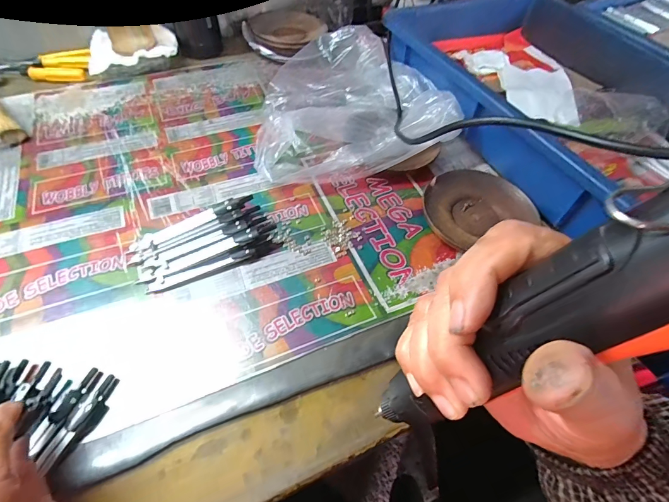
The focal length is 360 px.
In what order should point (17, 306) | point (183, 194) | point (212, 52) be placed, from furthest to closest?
point (212, 52) → point (183, 194) → point (17, 306)

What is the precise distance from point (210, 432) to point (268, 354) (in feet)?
0.217

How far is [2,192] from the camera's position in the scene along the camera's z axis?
37.3 cm

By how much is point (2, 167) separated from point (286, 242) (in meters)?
0.329

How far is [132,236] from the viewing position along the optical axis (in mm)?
348

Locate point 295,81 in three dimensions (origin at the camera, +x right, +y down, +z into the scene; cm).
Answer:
(-5.5, -23.4, 49.8)

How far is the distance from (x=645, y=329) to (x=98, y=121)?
0.545 meters

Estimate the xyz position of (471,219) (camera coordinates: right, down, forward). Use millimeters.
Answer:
(144, -33, 379)

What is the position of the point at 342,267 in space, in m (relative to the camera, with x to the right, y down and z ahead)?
(0.007, 0.015, 0.340)

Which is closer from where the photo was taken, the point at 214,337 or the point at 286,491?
the point at 286,491

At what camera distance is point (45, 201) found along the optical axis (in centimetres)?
36.8

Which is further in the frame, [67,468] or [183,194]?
[183,194]

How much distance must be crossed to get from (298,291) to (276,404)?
96 millimetres

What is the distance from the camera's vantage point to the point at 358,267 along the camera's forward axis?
0.342 m

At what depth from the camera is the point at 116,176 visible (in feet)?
1.293

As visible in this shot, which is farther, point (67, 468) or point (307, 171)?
point (307, 171)

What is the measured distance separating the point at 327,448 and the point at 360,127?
0.344 m

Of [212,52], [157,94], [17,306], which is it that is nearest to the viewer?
[17,306]

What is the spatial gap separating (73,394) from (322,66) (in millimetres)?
485

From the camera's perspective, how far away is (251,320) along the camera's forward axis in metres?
0.304

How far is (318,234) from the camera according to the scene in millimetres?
361

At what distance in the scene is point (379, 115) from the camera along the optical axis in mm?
461

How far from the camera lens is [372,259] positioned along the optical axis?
348 millimetres
